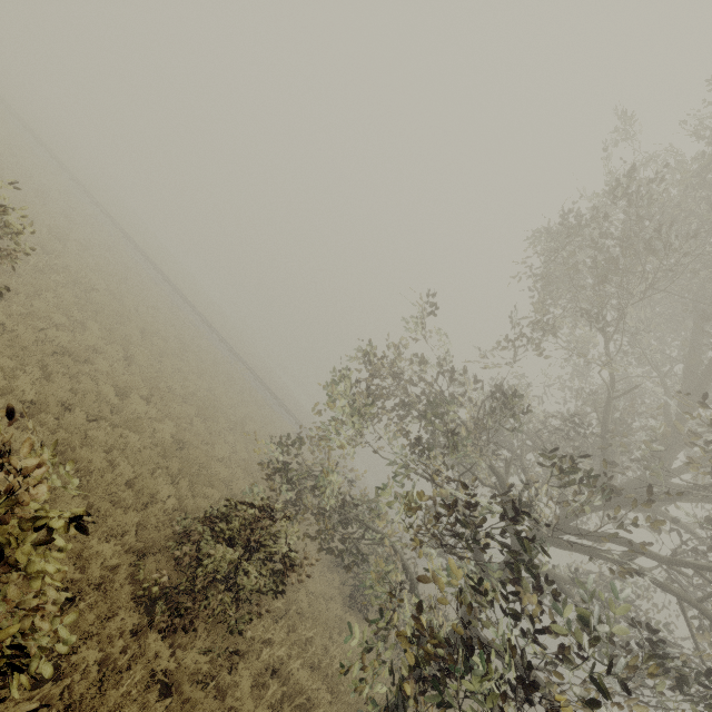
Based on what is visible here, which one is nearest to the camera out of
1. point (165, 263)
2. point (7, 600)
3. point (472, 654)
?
point (7, 600)

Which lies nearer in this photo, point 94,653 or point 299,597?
point 94,653

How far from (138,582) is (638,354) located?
14068 mm

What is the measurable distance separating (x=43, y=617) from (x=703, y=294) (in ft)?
47.8

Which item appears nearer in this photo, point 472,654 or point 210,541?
point 472,654

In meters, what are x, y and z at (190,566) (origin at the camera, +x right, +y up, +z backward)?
(-3.48, -4.44, -7.49)

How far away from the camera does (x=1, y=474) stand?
2.57 meters

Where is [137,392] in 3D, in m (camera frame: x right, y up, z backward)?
(-7.03, -1.16, -11.45)

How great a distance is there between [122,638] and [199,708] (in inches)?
63.2

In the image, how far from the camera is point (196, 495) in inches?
402

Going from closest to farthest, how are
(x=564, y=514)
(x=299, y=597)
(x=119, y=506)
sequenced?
(x=119, y=506)
(x=564, y=514)
(x=299, y=597)

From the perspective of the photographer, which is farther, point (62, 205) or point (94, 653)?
point (62, 205)

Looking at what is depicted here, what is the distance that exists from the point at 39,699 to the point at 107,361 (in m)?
9.37

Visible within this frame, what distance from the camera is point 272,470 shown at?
1035 centimetres

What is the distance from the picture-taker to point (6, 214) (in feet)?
20.3

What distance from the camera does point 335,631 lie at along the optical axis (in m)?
10.8

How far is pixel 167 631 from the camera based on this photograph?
6371 millimetres

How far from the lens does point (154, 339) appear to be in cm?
1666

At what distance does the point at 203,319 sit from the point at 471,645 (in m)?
30.1

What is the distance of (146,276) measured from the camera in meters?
25.5

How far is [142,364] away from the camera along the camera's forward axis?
1349cm
